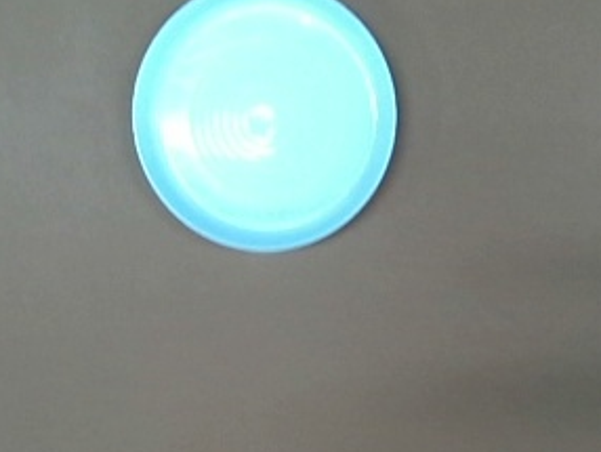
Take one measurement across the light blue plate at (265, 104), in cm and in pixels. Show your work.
Physical size ≈ 18.4 cm
Edges: (133, 115), (396, 115)
Size in the image = 396 - 133 = 263 px
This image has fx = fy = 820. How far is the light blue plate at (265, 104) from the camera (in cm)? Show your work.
Depth = focal length × physical size / size in the image = 820 × 18.4 / 263 = 57.4 cm
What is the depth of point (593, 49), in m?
0.569
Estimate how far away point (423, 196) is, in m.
0.589
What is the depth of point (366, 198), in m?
0.578
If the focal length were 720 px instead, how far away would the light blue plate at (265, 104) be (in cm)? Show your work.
Depth = focal length × physical size / size in the image = 720 × 18.4 / 263 = 50.4 cm
